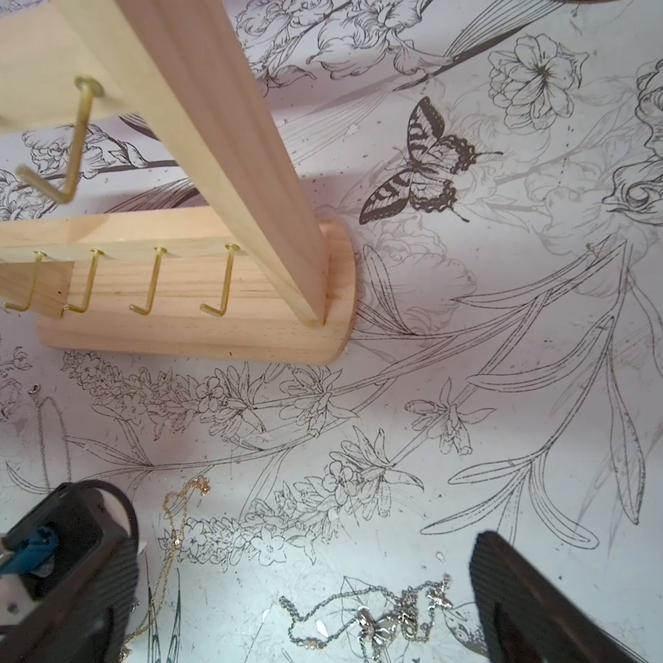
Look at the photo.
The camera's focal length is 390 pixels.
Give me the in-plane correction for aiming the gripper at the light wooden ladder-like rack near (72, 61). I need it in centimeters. 5.6 cm to the left / 10.2 cm up
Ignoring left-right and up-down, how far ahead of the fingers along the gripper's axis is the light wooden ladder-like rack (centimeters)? 4.8 cm
